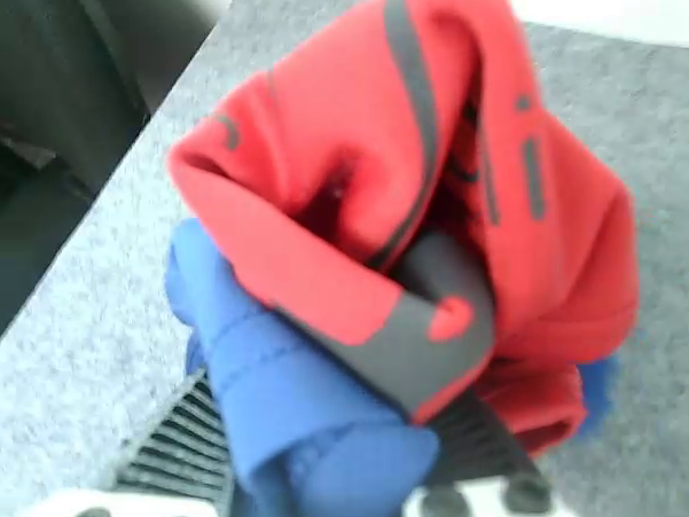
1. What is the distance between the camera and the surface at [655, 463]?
28.2 cm
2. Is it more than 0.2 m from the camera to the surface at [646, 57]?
yep
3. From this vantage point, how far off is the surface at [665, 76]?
29.7 cm
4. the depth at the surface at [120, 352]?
29.3 cm
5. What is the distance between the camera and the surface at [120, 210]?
30.6 cm
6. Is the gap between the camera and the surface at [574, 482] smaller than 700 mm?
yep
